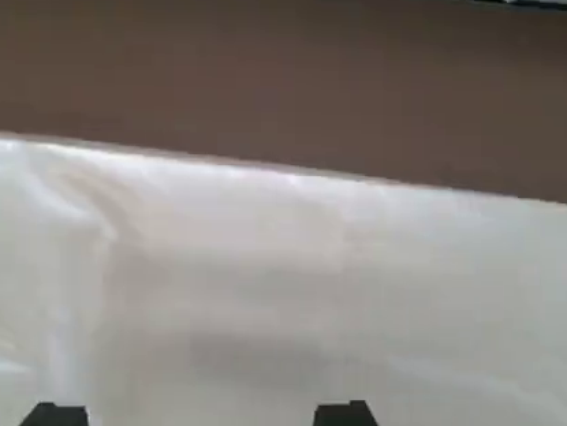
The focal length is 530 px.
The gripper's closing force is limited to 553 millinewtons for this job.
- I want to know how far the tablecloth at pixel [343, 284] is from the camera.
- Estimated at 47.0 centimeters.
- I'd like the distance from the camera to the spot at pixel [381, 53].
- 47.7 centimeters, roughly.
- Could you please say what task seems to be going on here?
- The gripper may be about to handle the pale sheet, but the exact task isn't clear.
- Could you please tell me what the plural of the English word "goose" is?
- The plural of "goose" is "geese".
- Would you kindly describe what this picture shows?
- A slightly blurry close view shows a pale, shiny, creased sheet next to a plain brown surface, with two dark gripper tips at the bottom edge.
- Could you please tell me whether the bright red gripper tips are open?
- The gripper tips are black; they're apart.
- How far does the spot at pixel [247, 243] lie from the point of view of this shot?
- Depth: 46.6 centimeters.
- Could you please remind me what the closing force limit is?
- The closing force limit is 553 millinewtons.
